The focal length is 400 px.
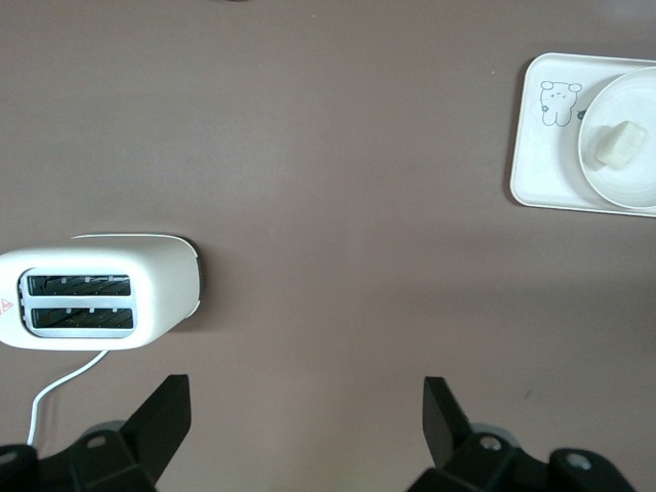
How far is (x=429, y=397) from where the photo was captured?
140 millimetres

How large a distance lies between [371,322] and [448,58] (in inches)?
16.40

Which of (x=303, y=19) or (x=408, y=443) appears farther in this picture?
(x=408, y=443)

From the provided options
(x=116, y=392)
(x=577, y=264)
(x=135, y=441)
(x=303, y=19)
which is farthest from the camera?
(x=116, y=392)

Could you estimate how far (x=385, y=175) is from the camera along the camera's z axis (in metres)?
0.607

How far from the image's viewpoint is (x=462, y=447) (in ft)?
0.347

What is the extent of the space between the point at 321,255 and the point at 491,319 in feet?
0.954

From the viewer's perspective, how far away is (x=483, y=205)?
0.611 m

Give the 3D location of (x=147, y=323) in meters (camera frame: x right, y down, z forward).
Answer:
(-0.226, 0.090, 0.486)

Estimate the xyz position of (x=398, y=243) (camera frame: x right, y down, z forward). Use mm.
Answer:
(104, -11, 621)

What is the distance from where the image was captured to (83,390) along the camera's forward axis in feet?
2.180

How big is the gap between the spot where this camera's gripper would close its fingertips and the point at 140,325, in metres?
0.391

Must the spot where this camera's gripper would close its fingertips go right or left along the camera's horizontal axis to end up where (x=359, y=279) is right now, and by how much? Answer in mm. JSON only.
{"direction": "right", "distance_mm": 55}

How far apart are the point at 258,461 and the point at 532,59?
30.45 inches

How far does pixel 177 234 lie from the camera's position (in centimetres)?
62.6

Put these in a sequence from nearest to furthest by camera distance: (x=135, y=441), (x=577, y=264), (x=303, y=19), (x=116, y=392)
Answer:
(x=135, y=441) → (x=303, y=19) → (x=577, y=264) → (x=116, y=392)

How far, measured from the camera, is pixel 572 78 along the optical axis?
1.901 feet

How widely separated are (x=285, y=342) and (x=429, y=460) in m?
0.318

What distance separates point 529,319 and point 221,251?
0.502 meters

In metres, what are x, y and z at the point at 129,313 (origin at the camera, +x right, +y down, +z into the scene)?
(-0.260, 0.081, 0.510)

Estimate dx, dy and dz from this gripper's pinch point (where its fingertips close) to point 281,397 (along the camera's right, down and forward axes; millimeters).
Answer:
(-72, 181, 494)

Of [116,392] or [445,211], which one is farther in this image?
[116,392]

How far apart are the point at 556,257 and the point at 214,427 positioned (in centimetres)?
62.3

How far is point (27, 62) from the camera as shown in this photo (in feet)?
1.952

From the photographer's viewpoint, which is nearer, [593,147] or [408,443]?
[593,147]

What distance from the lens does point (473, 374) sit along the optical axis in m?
0.647

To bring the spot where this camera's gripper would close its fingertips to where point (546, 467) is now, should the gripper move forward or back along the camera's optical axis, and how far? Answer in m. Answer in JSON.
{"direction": "back", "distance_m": 0.063}
